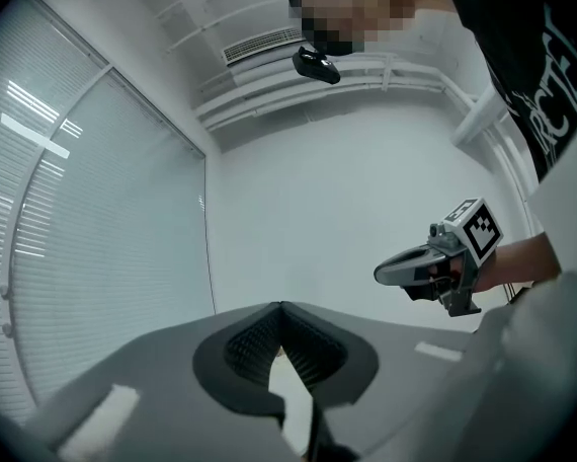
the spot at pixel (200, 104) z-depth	4.1 ft
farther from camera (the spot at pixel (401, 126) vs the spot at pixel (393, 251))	The spot at pixel (401, 126)
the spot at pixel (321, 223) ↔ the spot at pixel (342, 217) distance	0.6 ft
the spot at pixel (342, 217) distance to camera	4.0 ft
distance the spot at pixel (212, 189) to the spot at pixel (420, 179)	6.5 ft
